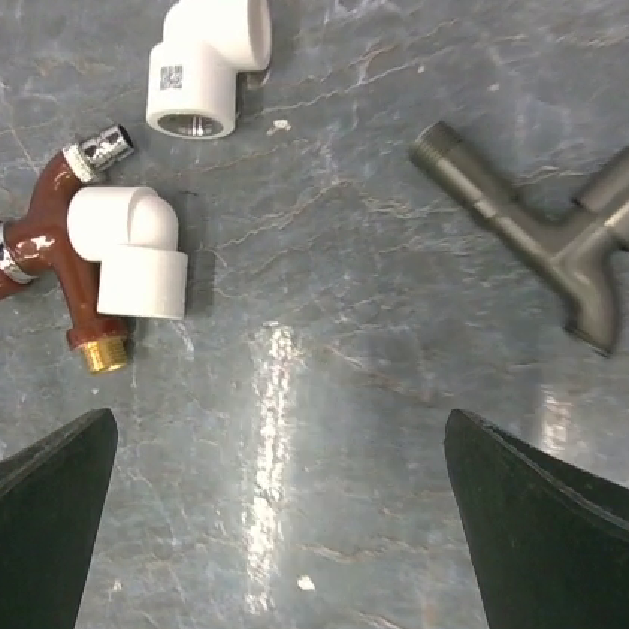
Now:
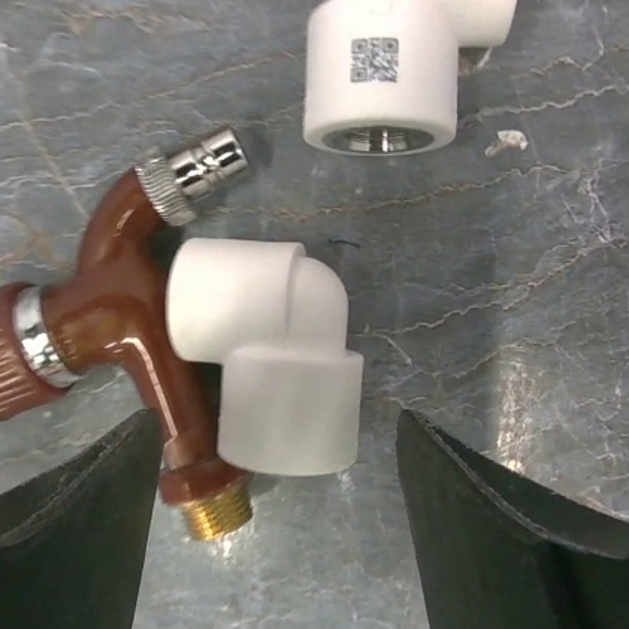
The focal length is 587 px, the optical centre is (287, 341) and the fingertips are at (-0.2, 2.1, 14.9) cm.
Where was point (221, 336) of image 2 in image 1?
[97, 242]
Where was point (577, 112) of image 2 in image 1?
[318, 107]
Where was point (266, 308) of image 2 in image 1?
[119, 221]
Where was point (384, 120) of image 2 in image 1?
[177, 110]
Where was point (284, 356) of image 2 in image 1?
[129, 248]
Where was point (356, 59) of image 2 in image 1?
[162, 77]
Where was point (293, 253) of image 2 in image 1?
[137, 190]
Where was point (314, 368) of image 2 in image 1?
[144, 254]
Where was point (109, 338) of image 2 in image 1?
[42, 249]
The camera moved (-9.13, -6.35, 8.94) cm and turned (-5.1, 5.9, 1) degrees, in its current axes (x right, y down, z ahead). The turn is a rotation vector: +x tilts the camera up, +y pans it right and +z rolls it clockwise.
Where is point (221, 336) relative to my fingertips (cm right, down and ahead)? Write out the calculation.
Match in image 1: (97, 242)
Lens distortion: small
Without the rotation = (97, 242) rotated by (5.1, -5.9, -1) degrees = (21, 186)
Disparity in x = 21 - 221 = -200 px
Pixels from centre = 21 - 287 = -266 px
Depth = (focal length * move right - pixels from centre * move ahead) / disparity = (587 * (-9.13) - (-266) * 8.94) / (-200) = (-5359.31 - (-2378.04)) / (-200) = -2981.27 / (-200) = 14.9 cm
Right of the camera = (x - centre x) * depth / focal length = (221 - 287) * 14.9 / 587 = -1.7 cm
Down from the camera = (y - centre y) * depth / focal length = (336 - 341) * 14.9 / 587 = -0.1 cm
From the fingertips = (right, down, depth) - fingertips = (-1.7, -0.1, 14.9) - (-0.2, 2.1, 14.9) = (-1.5, -2.2, 0.0) cm
Between the fingers? no
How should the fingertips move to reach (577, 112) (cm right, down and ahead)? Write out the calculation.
Match in image 1: (318, 107)
Lens distortion: small
Without the rotation = (318, 107) rotated by (5.1, -5.9, -1) degrees = (253, 44)
Disparity in x = 253 - 577 = -324 px
Pixels from centre = 253 - 287 = -34 px
Depth = (focal length * move right - pixels from centre * move ahead) / disparity = (587 * (-9.13) - (-34) * 8.94) / (-324) = (-5359.31 - (-303.96)) / (-324) = -5055.35 / (-324) = 15.6 cm
Right of the camera = (x - centre x) * depth / focal length = (577 - 287) * 15.6 / 587 = 7.7 cm
Down from the camera = (y - centre y) * depth / focal length = (112 - 341) * 15.6 / 587 = -6.1 cm
From the fingertips = (right, down, depth) - fingertips = (7.7, -6.1, 15.6) - (-0.2, 2.1, 14.9) = (7.9, -8.2, 0.7) cm
Between the fingers? no
